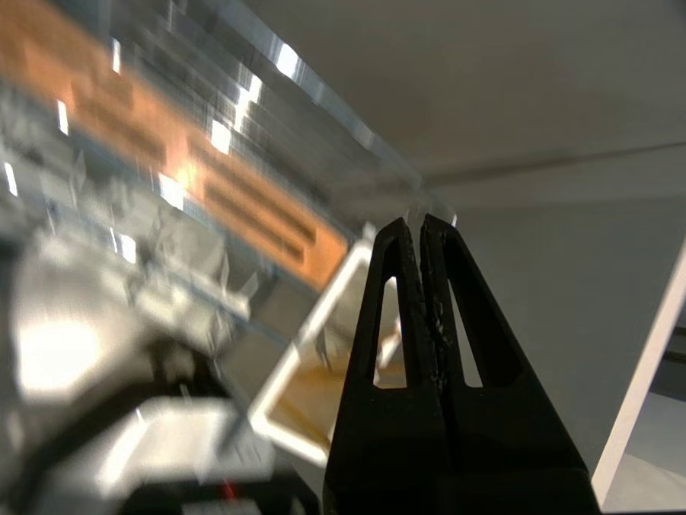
What's the camera depth reading for the point at x=215, y=404? In centimeters, please. A rough figure will do. Spell it out.
seventy-two centimetres

Tell me how far into the scene the point at x=604, y=387 sits, measured from the camera. In centimeters, please. A rough figure will do. Spell it out.
twenty-nine centimetres

distance camera the point at x=620, y=425
In centimeters, please. A rough figure will do. Spell it out.
twenty-seven centimetres

